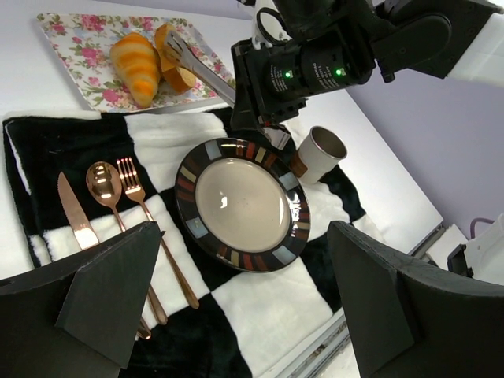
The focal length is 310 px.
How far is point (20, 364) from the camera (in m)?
0.066
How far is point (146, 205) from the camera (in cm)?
39.9
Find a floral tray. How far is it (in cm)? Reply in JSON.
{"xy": [81, 38], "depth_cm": 49.7}
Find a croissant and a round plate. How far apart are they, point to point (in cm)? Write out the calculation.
Croissant: pixel (134, 57), depth ≈ 47.6 cm
Round plate: pixel (242, 202), depth ≈ 47.0 cm
Difference across the image ≈ 28.2 cm
Depth difference = 47.6 - 47.0 = 0.6 cm
Straight-line distance = √(difference across the image² + depth difference²) = √(28.2² + 0.6²) = 28.2 cm
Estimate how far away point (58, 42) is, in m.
0.471
